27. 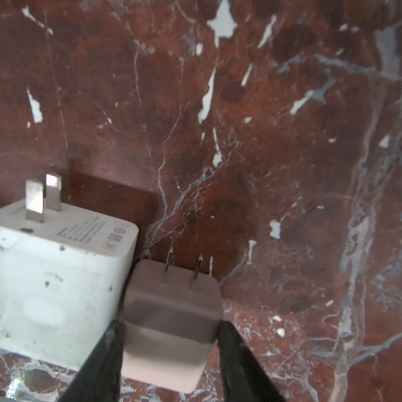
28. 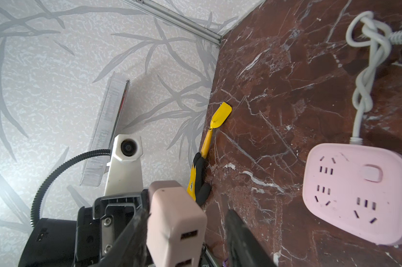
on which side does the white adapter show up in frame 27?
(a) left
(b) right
(a) left

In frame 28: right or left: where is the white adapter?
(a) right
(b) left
(a) right

